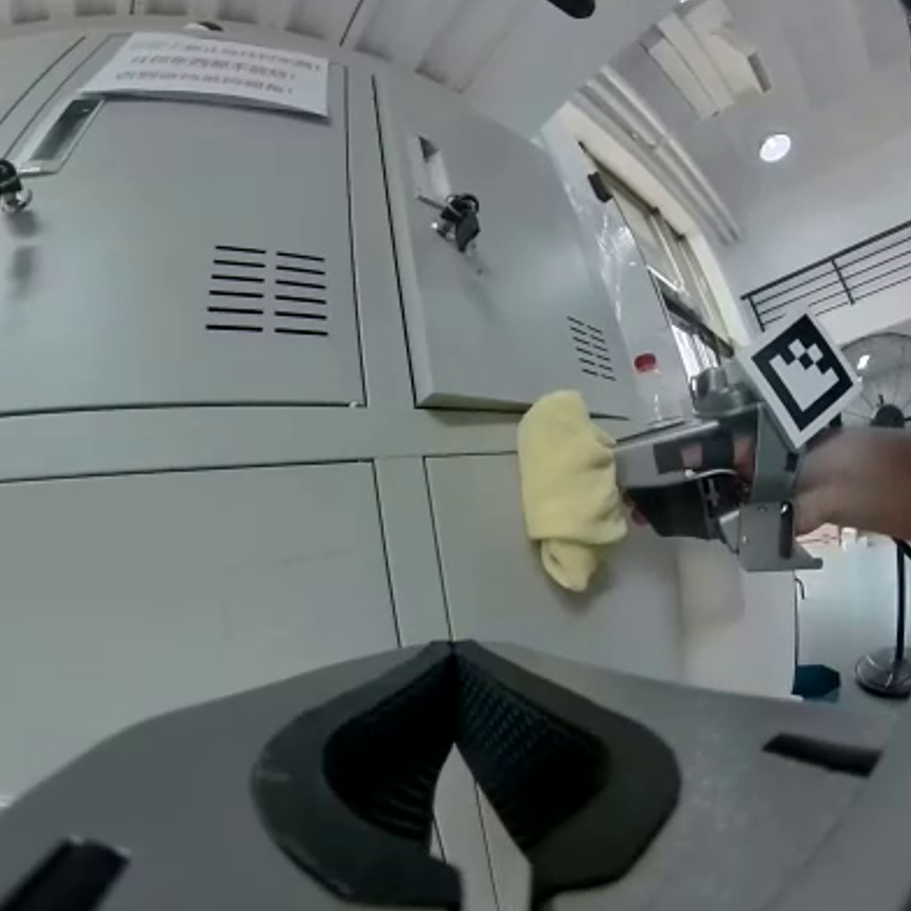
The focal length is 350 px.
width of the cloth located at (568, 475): 6.2 cm
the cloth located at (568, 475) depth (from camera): 21.4 cm
